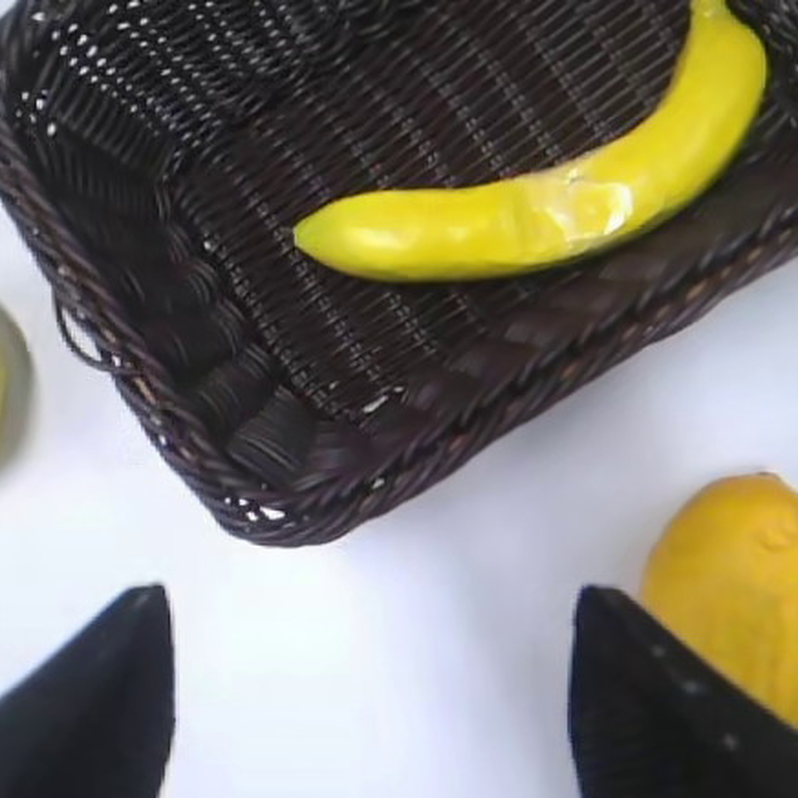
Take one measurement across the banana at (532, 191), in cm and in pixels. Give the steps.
True size ≈ 15.7 cm
Endpoints: (376, 279), (766, 62)
Size in pixels = √((766 - 376)² + (279 - 62)²) = 446 px
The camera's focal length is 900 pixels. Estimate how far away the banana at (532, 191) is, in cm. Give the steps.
Distance = focal length · true size / size in pixels = 900 · 15.7 / 446 = 31.7 cm
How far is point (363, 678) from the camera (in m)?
0.37
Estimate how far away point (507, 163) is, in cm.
35.7
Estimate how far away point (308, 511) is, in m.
0.27
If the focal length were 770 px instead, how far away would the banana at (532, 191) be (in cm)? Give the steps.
Distance = focal length · true size / size in pixels = 770 · 15.7 / 446 = 27.1 cm
